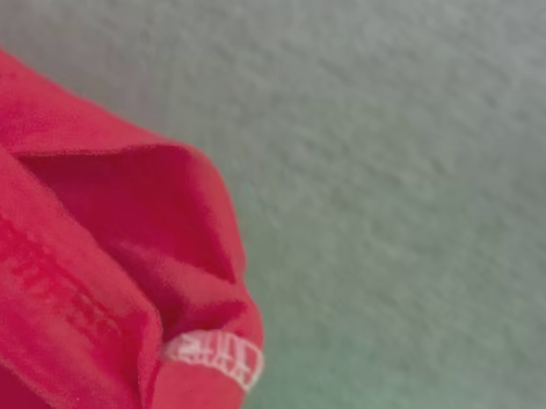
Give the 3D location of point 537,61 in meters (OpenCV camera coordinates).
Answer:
(0.060, -0.032, 0.150)

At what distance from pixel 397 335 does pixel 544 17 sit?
0.082 m

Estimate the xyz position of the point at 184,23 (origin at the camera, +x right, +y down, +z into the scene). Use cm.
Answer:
(-1.8, -3.7, 12.2)

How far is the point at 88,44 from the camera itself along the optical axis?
115mm

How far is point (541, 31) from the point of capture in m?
0.152

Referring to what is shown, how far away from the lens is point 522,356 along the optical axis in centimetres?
14.3

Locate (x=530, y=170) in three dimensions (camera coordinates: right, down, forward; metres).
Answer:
(0.058, -0.007, 0.147)

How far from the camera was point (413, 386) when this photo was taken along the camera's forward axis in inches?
5.27

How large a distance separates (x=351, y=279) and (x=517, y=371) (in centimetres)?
4.6

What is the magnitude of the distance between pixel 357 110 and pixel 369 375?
5.8 cm

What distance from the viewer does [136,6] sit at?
11.9cm

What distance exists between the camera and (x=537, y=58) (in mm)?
151

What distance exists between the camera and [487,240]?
14.2 cm

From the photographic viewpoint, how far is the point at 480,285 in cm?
14.0

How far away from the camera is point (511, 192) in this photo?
5.69 inches
